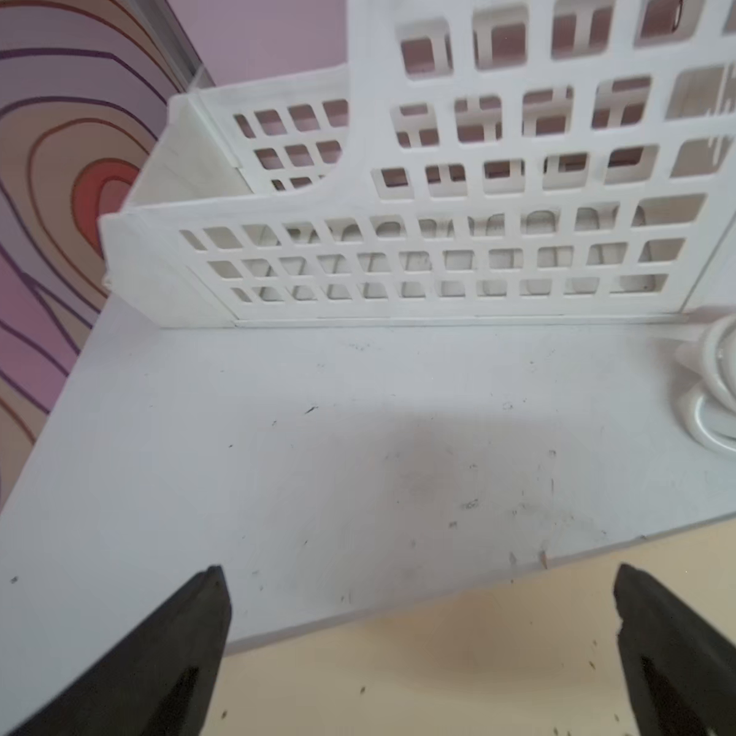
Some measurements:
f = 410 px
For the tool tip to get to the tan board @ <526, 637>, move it 42mm to the right, 71mm down and 34mm forward.
